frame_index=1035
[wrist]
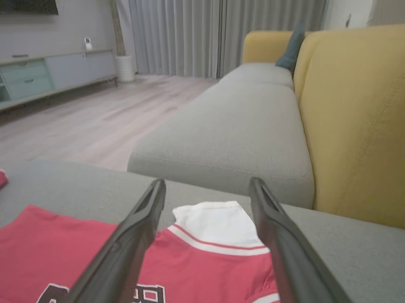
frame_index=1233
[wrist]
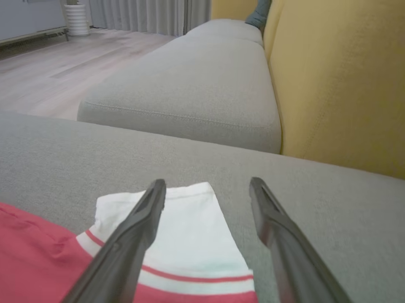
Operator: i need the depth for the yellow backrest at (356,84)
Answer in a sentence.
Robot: The yellow backrest at (356,84) sits 0.36 m from the camera.
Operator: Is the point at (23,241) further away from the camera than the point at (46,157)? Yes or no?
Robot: No
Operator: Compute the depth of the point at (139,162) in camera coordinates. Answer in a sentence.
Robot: Relative to the camera, the point at (139,162) sits at a depth of 0.30 m.
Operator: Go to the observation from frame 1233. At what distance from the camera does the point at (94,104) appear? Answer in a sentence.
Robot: From where the picture was taken, the point at (94,104) is about 0.56 m away.
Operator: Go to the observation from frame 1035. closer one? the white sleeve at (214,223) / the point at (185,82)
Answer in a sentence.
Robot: In the comparison between the white sleeve at (214,223) and the point at (185,82), the closer to the camera is the white sleeve at (214,223).
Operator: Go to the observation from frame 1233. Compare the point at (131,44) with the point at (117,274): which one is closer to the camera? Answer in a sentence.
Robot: Between the point at (131,44) and the point at (117,274), the lens is nearest to the point at (117,274).
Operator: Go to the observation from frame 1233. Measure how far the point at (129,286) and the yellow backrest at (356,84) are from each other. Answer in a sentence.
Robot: Measured point to point, the point at (129,286) and the yellow backrest at (356,84) are 0.44 m apart.
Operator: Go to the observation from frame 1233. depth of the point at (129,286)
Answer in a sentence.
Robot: The point at (129,286) has a depth from the camera of 0.06 m.
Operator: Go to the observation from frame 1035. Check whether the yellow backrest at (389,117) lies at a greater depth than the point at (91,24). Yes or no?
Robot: No
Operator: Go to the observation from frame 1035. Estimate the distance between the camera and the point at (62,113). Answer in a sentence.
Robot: The distance from the camera to the point at (62,113) comes out to 2.10 m.
